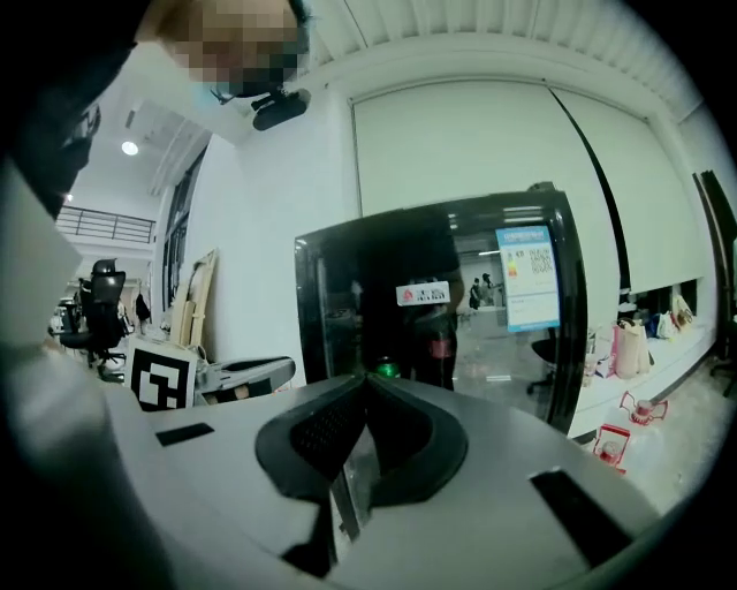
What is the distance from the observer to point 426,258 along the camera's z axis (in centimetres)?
19.4

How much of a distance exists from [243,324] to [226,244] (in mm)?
680

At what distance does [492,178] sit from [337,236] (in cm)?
100.6

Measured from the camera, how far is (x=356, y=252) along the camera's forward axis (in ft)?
0.725

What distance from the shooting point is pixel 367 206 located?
0.943 m

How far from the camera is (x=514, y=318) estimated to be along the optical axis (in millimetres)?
154

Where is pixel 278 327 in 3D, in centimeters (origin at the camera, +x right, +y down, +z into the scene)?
(-55.0, 22.3, 96.7)

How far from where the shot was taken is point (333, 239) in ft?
0.750

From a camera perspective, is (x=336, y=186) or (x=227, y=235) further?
(x=227, y=235)

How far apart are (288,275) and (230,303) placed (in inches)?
25.41

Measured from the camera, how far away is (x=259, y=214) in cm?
103.7

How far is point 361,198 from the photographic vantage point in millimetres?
959

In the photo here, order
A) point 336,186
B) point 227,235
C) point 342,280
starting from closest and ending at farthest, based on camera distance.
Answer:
point 342,280, point 336,186, point 227,235

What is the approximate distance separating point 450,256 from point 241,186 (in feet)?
5.669

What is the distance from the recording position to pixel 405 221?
19.5 cm

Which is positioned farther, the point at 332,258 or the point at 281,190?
the point at 281,190

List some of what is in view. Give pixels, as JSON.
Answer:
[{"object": "glass door", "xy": [438, 300]}]

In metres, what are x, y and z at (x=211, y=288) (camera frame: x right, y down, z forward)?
(-1.400, -0.020, 1.229)
